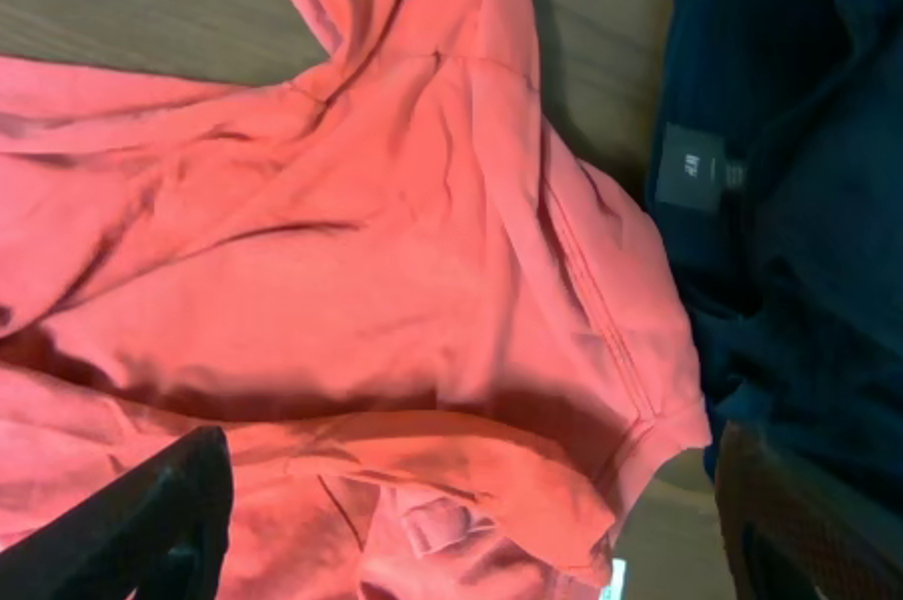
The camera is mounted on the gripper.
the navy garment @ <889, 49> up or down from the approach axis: up
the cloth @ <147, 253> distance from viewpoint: 12.8 inches
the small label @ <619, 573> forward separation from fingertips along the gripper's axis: 5.6 inches
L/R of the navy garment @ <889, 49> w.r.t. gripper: right
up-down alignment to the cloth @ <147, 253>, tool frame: down: 2.8 inches
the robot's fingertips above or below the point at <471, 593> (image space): above
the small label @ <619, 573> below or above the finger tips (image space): below
